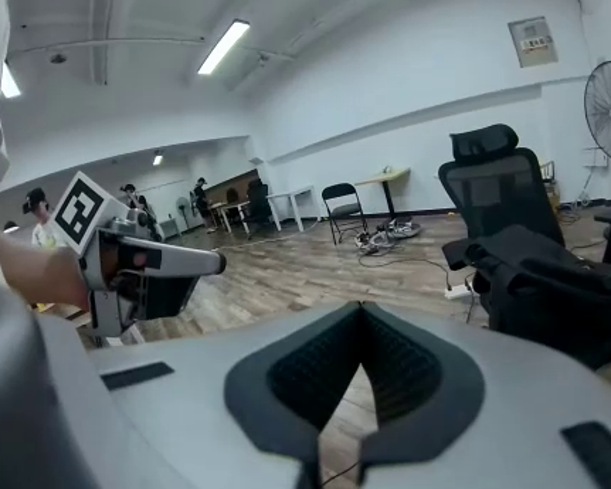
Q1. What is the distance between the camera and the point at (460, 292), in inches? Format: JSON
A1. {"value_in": 46.9}

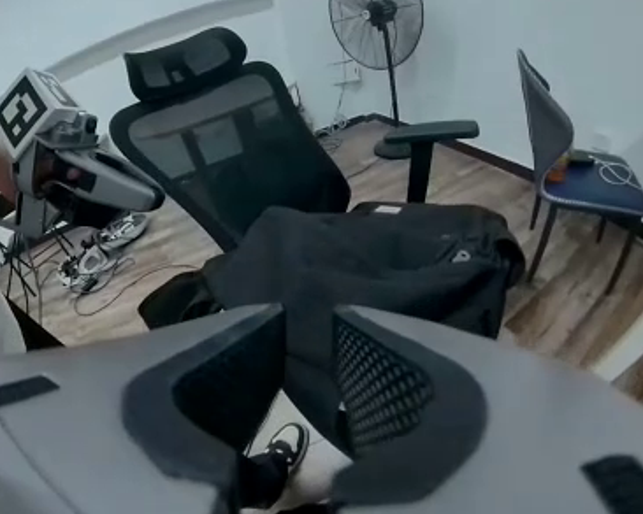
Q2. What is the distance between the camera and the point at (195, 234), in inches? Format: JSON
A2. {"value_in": 66.3}

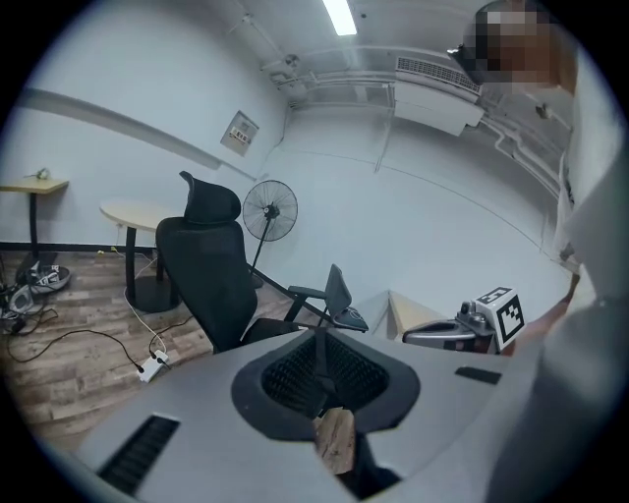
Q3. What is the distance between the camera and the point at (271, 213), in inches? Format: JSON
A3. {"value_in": 72.4}

